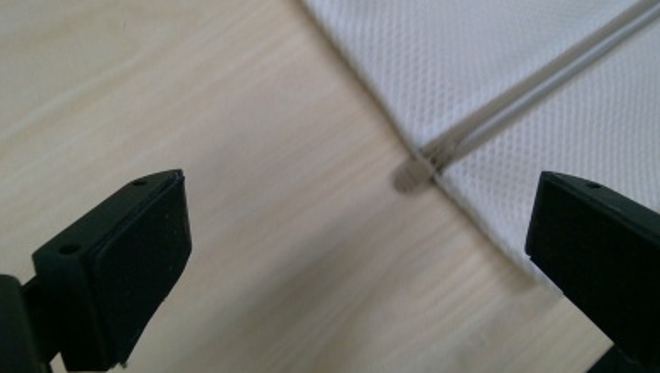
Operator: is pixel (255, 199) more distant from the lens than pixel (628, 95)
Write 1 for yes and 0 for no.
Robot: 0
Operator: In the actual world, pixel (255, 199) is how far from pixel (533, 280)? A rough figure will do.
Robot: around 13 cm
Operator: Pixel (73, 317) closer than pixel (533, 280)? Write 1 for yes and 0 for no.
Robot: 1
